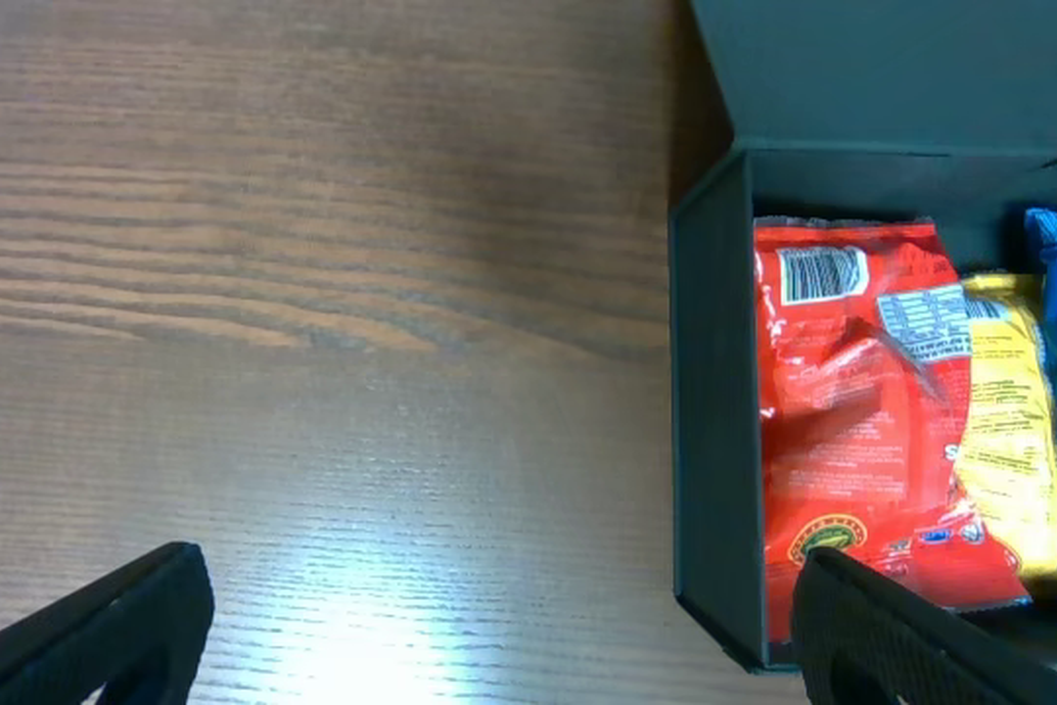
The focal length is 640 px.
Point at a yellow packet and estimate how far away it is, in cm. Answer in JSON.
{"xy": [1011, 463], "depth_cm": 25.2}
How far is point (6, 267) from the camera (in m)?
0.288
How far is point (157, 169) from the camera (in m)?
0.295
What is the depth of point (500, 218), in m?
0.299
